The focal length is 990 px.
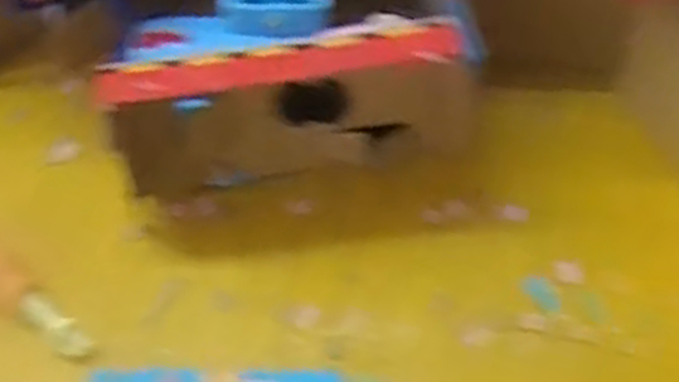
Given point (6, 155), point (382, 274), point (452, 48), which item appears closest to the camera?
point (452, 48)

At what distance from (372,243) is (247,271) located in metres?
0.060

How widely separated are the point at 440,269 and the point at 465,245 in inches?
0.70

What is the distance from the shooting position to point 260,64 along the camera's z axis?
420mm

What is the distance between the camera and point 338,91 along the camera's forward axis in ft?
1.488

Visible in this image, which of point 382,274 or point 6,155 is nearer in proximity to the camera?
point 382,274

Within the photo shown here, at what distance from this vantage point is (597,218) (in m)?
0.456

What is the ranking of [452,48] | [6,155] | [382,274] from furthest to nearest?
[6,155]
[382,274]
[452,48]

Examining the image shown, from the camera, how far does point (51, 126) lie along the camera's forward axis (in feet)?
1.711

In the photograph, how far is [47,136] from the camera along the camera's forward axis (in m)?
0.517

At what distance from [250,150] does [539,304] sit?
0.149 m

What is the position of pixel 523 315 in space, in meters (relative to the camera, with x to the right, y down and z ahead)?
(0.080, 0.054, 0.434)

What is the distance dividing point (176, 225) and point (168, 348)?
0.064m

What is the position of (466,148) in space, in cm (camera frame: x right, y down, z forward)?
(6.0, -2.0, 47.1)

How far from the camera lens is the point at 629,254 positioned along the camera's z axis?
446 mm

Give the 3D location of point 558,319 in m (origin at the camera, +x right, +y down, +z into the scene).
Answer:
(0.095, 0.056, 0.432)

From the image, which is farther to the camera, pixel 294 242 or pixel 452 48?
pixel 294 242

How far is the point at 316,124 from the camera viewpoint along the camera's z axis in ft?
1.510

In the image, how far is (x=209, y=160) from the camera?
0.463 m

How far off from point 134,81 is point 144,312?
0.345 ft

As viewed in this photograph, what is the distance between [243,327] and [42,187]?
0.134 meters

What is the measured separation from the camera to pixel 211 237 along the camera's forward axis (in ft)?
1.529
